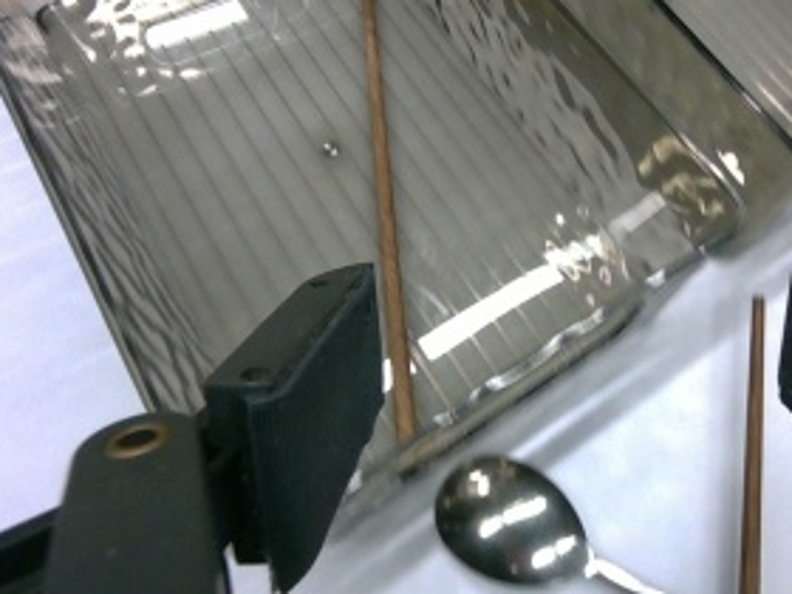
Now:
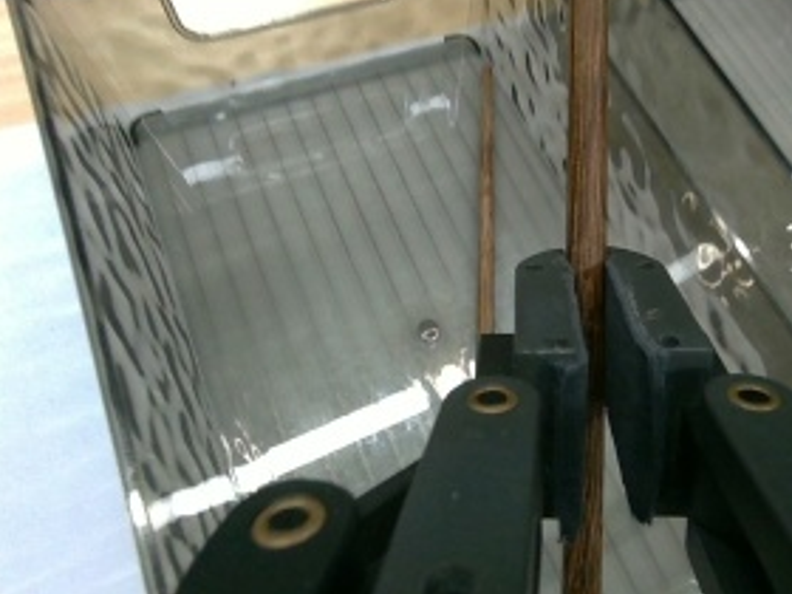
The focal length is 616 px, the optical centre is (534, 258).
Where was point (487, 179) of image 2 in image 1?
[372, 25]
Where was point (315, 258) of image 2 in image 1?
[223, 105]
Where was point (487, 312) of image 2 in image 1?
[382, 129]
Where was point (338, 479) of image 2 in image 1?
[265, 270]
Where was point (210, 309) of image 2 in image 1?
[135, 154]
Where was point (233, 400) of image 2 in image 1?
[165, 221]
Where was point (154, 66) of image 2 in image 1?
out of view
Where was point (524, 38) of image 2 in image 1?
out of view
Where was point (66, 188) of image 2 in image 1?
out of view
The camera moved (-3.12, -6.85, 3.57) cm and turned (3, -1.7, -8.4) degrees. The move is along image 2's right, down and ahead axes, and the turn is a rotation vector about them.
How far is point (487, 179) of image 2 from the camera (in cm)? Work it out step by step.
In image 1: (372, 25)
Lens distortion: small
With the camera's turn undone = (372, 25) rotated by (-3, 1.7, 8.4) degrees = (427, 43)
Disparity in y = 43 − 179 = -136 px
Pixels from centre = 43 − 258 = -215 px
Depth = (focal length × move down − pixels from centre × move ahead) / disparity = (616 × (-6.85) − (-215) × 3.57) / (-136) = (-4219.6 − (-767.55)) / (-136) = -3452.05 / (-136) = 25.4 cm
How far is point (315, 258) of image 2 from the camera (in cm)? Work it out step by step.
In image 1: (223, 105)
Lens distortion: small
With the camera's turn undone = (223, 105) rotated by (-3, 1.7, 8.4) degrees = (272, 99)
Disparity in y = 99 − 258 = -159 px
Pixels from centre = 99 − 258 = -159 px
Depth = (focal length × move down − pixels from centre × move ahead) / disparity = (616 × (-6.85) − (-159) × 3.57) / (-159) = (-4219.6 − (-567.63)) / (-159) = -3651.97 / (-159) = 23.0 cm
